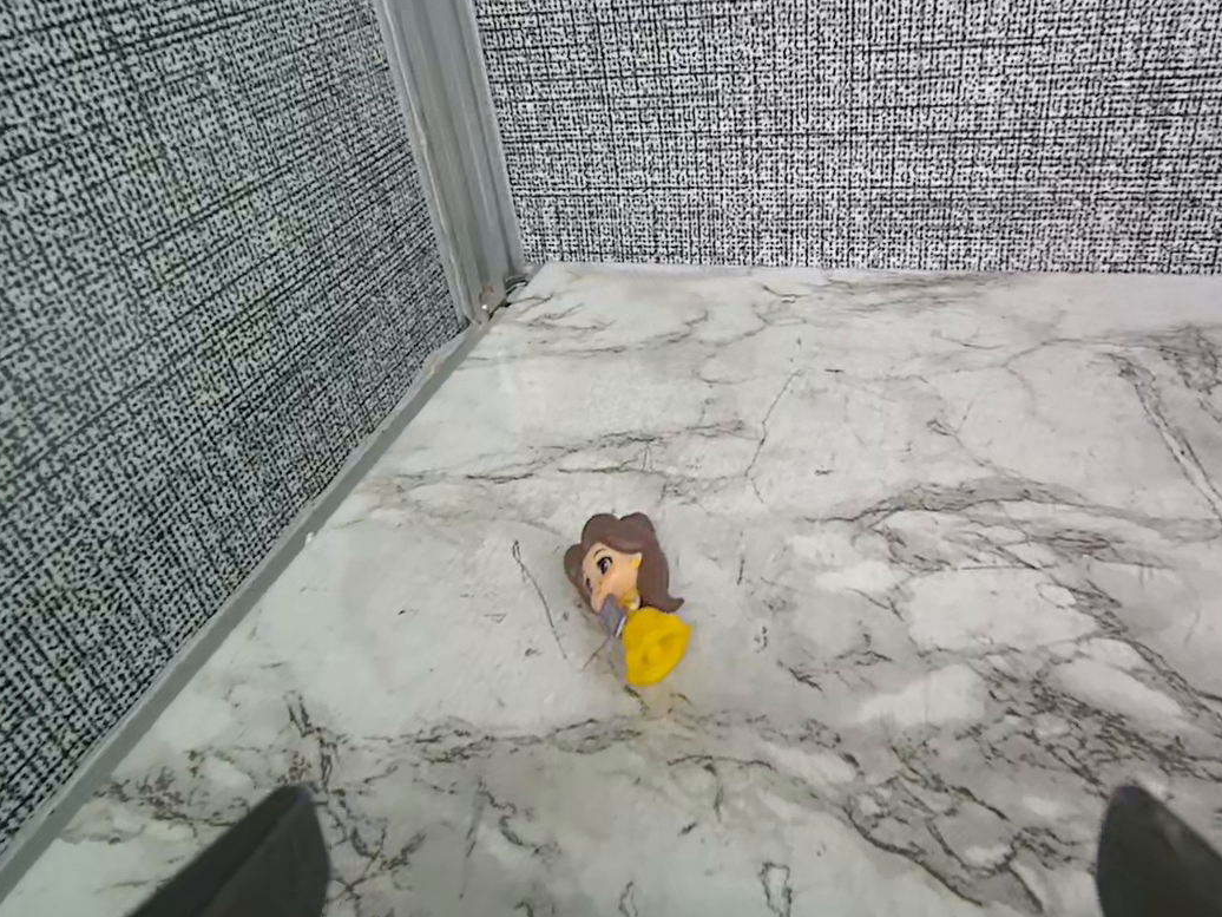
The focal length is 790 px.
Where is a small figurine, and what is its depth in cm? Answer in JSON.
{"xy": [615, 564], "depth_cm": 25.9}
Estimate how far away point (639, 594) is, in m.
0.257
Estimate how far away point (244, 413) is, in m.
0.380
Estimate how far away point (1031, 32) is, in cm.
43.9
